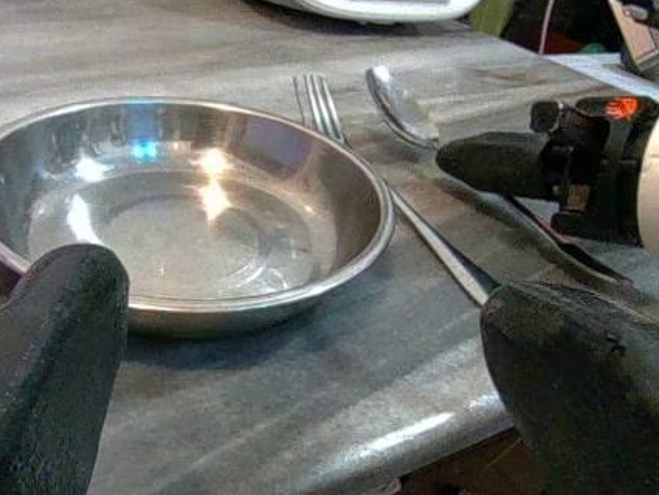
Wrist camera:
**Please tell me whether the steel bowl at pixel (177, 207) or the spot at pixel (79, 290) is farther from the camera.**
It would be the steel bowl at pixel (177, 207).

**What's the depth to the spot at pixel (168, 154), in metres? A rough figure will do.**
Somewhere near 0.28 m.

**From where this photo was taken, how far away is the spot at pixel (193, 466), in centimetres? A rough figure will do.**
It's 17 cm away.

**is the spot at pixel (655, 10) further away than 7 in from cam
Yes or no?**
Yes.

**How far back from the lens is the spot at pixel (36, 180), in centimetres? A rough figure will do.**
Maybe 24 cm.

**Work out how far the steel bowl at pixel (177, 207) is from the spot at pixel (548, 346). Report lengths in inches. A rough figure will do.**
Close to 8 in.

